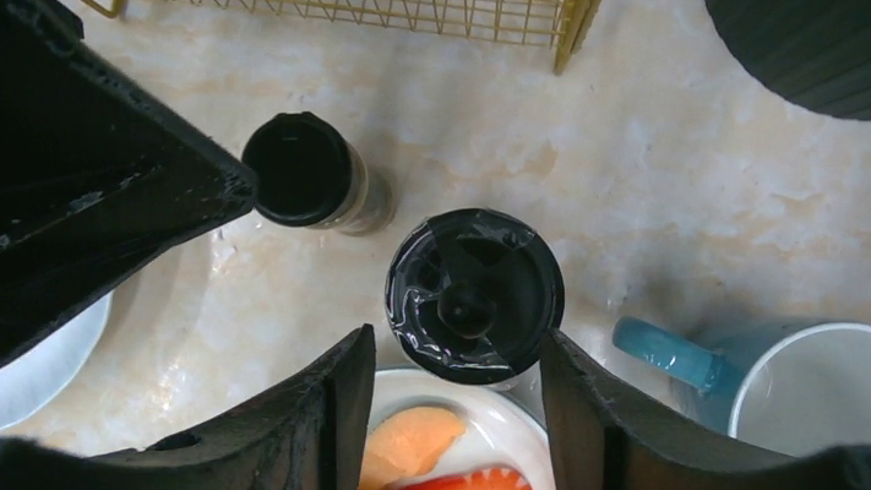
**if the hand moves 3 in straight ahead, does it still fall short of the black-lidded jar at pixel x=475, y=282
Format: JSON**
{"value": false}

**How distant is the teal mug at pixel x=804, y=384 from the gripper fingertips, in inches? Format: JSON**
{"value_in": 7.8}

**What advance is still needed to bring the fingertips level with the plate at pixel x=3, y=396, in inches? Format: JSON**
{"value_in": 1.6}

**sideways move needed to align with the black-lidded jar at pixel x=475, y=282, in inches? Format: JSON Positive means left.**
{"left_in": -0.2}

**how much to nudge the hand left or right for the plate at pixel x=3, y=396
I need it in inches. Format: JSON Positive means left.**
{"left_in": 9.3}

